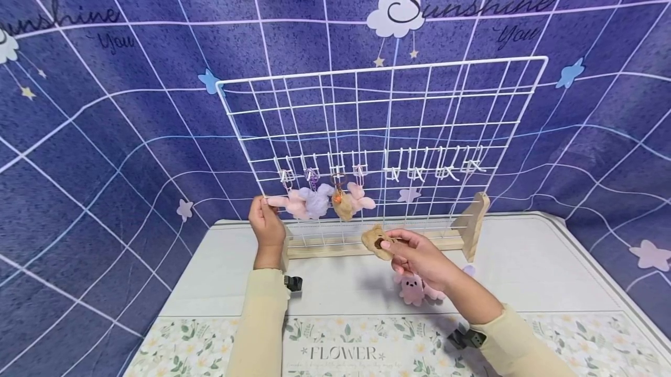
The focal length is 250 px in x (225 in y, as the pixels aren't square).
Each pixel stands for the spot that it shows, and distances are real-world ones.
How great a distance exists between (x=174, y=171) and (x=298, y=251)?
1.219ft

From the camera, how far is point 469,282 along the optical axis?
0.38 meters

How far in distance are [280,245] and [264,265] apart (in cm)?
5.2

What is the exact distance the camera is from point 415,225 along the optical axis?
0.75m

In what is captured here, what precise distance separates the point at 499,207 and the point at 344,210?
0.51m

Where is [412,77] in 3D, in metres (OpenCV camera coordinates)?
(0.114, -0.198, 0.402)

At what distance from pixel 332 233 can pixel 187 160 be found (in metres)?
0.40

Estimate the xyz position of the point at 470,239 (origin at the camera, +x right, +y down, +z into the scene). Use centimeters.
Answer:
(29.9, 13.2, 57.9)

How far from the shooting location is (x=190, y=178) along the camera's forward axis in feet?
2.10

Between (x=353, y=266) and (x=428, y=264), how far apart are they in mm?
256

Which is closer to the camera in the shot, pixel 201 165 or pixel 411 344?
pixel 411 344

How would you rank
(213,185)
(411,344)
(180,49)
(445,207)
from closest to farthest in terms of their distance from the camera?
(180,49)
(411,344)
(213,185)
(445,207)

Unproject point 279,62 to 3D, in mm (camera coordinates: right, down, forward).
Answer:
(-105, -233, 415)

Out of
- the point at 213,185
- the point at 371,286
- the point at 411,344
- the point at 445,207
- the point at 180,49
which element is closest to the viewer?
the point at 180,49

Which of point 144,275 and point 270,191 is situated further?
point 270,191

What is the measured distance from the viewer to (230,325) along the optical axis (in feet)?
1.73

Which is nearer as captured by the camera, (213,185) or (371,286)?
(371,286)

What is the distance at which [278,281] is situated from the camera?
18.65 inches

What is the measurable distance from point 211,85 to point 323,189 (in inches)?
11.38

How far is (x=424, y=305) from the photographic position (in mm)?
524

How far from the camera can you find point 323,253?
0.63 metres

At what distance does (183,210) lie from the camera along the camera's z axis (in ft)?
2.14

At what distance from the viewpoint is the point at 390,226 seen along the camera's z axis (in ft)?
2.39
